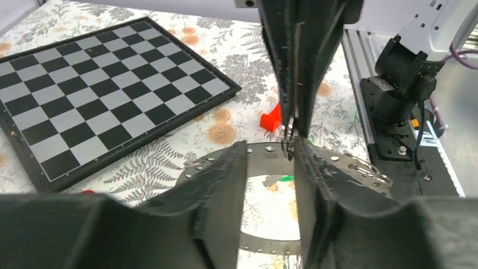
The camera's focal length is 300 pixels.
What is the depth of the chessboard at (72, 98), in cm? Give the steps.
Real size ≈ 31.8 cm
Edges: (5, 135), (179, 41)
Size in the image = √((179 − 5)² + (135 − 41)²) = 198 px
Depth = focal length × real size / size in the image = 300 × 31.8 / 198 = 48.2 cm
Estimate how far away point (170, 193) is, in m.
0.079
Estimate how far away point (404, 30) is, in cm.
43.8
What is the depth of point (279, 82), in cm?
14.5
